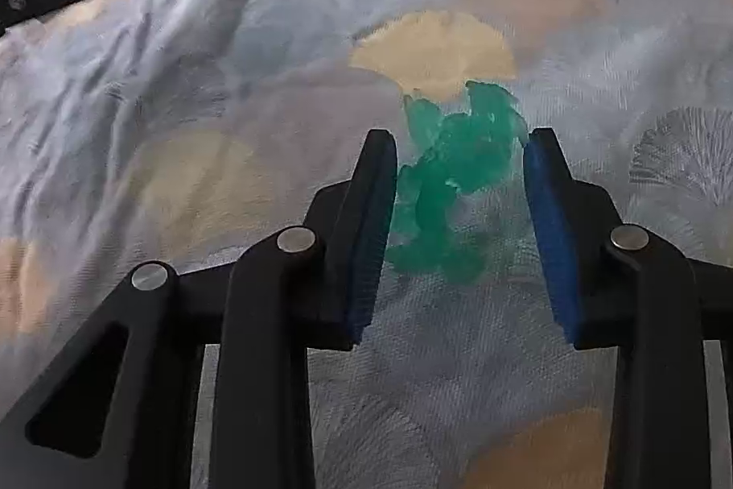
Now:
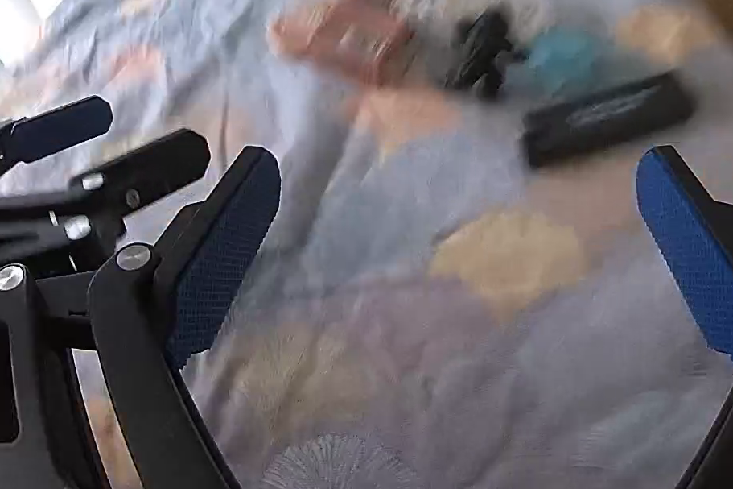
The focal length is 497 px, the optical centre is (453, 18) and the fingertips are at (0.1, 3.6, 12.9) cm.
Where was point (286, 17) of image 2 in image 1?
out of view
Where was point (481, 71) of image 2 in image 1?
out of view
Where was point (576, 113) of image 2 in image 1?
out of view
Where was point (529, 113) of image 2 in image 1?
out of view
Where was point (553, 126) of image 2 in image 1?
out of view
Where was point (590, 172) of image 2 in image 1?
out of view
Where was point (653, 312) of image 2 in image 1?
[591, 107]
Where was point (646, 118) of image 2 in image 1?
out of view
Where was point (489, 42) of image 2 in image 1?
out of view
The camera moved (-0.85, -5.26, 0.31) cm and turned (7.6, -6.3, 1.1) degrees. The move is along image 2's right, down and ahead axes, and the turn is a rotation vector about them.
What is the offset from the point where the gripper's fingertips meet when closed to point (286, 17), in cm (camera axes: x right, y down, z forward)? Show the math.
Match in image 1: out of view, so can't triangulate
Estimated depth ≈ 28.2 cm
Right of the camera ≈ -9.9 cm
Down from the camera ≈ 0.0 cm
Offset = (right, down, depth) - fingertips = (-9.9, 0.0, 28.2) - (0.1, 3.6, 12.9) = (-10.0, -3.6, 15.3) cm
Between the fingers? no
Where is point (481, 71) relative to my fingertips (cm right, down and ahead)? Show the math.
Match in image 1: out of view, so can't triangulate
Estimated depth ≈ 21.6 cm
Right of the camera = (x - centre x) · depth / focal length = (481 - 453) · 21.6 / 497 = 1.2 cm
Down from the camera = (y - centre y) · depth / focal length = (71 - 18) · 21.6 / 497 = 2.3 cm
Offset = (right, down, depth) - fingertips = (1.2, 2.3, 21.6) - (0.1, 3.6, 12.9) = (1.1, -1.3, 8.7) cm
Between the fingers? no
